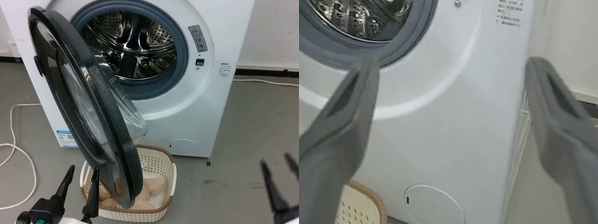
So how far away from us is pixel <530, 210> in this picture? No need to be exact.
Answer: Approx. 0.80 m
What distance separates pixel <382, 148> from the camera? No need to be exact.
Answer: Approx. 0.63 m
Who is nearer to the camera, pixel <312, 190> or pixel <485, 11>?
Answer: Pixel <312, 190>
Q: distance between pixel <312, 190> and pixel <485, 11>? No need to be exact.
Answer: Approx. 0.39 m
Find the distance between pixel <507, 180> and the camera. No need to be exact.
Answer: Approx. 0.57 m
